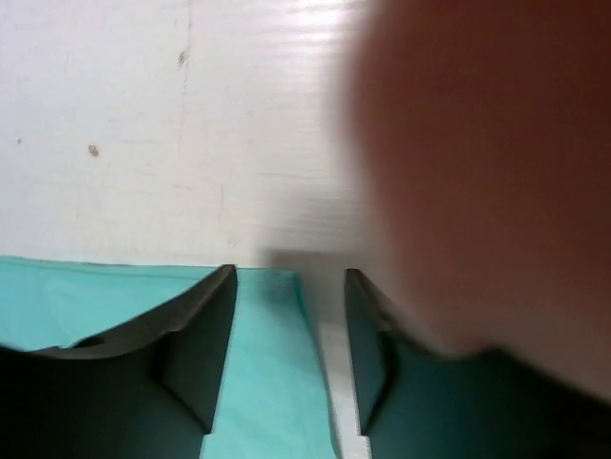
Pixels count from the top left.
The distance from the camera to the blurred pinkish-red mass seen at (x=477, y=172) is 12.0 cm.
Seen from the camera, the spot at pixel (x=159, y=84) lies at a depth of 15.4 cm.
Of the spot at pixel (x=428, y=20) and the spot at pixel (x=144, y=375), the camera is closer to the spot at pixel (x=144, y=375).
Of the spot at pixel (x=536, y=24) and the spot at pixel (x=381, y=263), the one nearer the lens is the spot at pixel (x=536, y=24).
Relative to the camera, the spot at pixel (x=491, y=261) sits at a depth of 13.0 cm.
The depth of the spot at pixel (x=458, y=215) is 12.8 cm.
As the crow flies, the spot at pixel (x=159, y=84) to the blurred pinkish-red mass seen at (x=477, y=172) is 12.8 cm.
